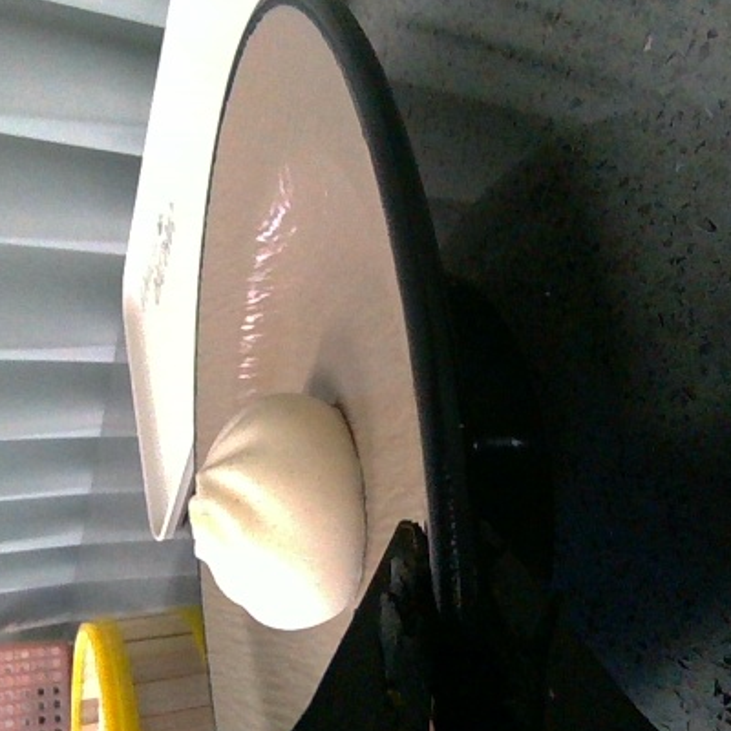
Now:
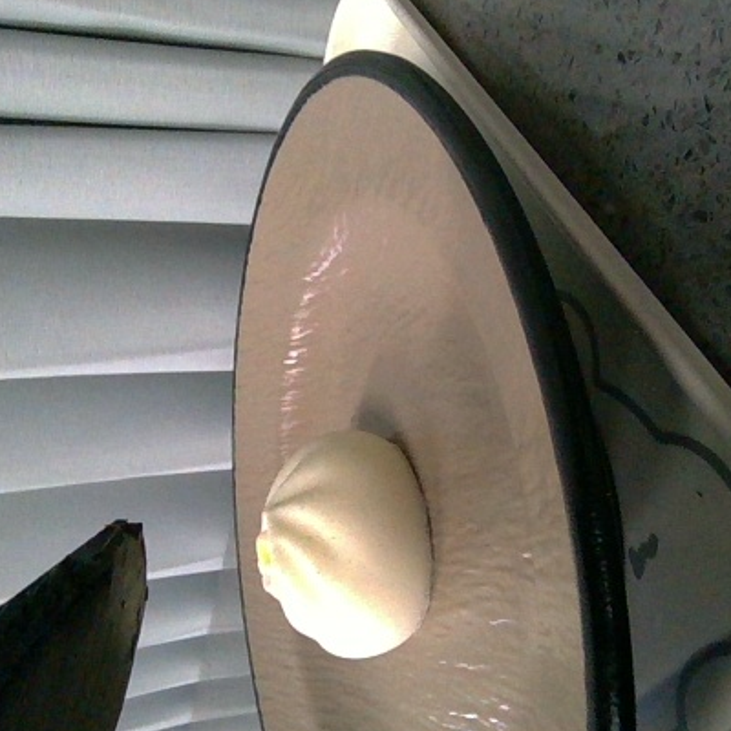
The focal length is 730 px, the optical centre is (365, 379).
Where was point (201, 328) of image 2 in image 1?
[100, 104]
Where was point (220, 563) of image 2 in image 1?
[112, 354]
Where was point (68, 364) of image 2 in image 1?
out of view
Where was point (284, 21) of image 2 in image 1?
out of view
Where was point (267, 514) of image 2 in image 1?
moved
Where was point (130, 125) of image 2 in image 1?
out of view
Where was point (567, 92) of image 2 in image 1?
out of view
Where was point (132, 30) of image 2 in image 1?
out of view
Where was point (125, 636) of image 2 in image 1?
on the gripper
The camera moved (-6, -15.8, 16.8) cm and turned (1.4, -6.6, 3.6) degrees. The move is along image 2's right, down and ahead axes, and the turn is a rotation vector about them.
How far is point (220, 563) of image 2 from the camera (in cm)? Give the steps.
Match in image 1: (112, 354)
Lens distortion: small
With the camera's turn undone = (112, 354) rotated by (-1.4, 6.6, -3.6) degrees = (202, 385)
Disparity in y = 385 − 563 = -178 px
Pixels from centre = 385 − 379 = 6 px
Depth = (focal length × move down − pixels from centre × move ahead) ÷ disparity = (730 × (-15.8) − 6 × 16.8) ÷ (-178) = (-11534 − 100.8) ÷ (-178) = -11634.8 ÷ (-178) = 65.4 cm
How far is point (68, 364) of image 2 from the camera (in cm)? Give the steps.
Match in image 1: out of view, so can't triangulate
Depth ≈ 39.0 cm
